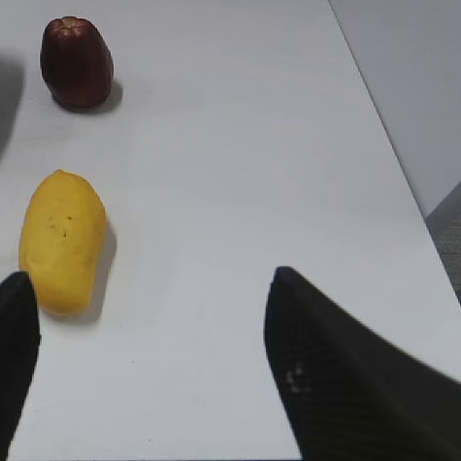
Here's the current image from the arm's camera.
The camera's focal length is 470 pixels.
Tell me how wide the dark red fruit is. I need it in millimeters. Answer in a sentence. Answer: The width of the dark red fruit is 73 mm.
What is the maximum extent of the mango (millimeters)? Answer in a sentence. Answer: Measured end to end, the mango is approximately 109 mm.
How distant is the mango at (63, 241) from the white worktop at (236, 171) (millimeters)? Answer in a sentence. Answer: In the real scene, the white worktop and the mango are separated by 191 mm, point to point.
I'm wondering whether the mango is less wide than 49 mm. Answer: No.
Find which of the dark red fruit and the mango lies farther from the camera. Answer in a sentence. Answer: Ranking the dark red fruit and the mango by depth, the farther comes out as the dark red fruit.
